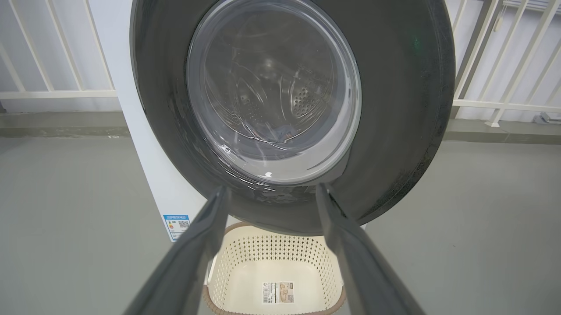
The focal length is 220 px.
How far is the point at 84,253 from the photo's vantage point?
58.4 cm

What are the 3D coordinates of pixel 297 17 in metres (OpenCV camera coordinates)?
(0.031, -0.230, 0.352)

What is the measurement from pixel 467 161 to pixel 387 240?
823mm

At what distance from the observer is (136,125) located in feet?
1.385

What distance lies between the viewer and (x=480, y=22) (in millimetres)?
1099

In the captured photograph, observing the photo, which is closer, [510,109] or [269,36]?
[269,36]

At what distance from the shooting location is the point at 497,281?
1.771 feet

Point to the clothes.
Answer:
(281,129)

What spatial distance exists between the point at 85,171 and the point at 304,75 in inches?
41.74

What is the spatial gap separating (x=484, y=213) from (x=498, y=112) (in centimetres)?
100.8

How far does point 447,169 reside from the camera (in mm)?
1017

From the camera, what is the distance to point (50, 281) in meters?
0.508

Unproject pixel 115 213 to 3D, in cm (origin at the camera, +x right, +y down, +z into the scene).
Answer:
(-56.9, 20.8, 71.8)

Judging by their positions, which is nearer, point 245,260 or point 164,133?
point 164,133

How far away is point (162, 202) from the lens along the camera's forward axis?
531mm

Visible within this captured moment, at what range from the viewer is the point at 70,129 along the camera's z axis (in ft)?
3.737

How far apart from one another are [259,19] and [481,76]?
62.84 inches

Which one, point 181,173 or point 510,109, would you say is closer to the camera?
point 181,173
